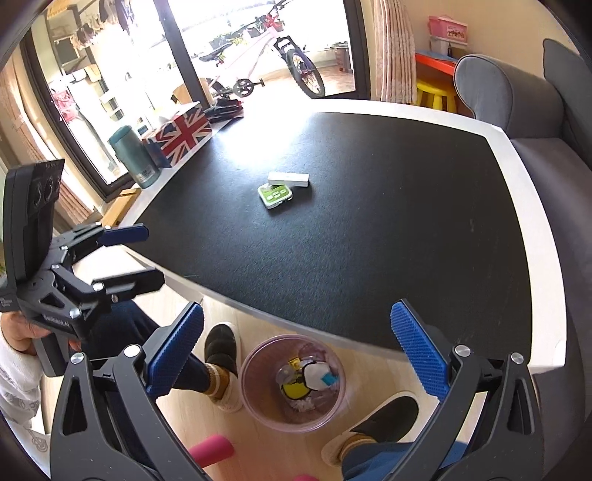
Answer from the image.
- farthest of the dark green cylindrical flask at [133, 155] and the small blue scrap at [328, 379]: The small blue scrap.
- the Union Jack patterned tissue box at [181, 134] range from camera: 46cm.
- range to the spot at [249, 49]: 118cm.
- the spot at [166, 167] z-depth: 47cm.
- the spot at [485, 234] depth (from camera): 21cm.
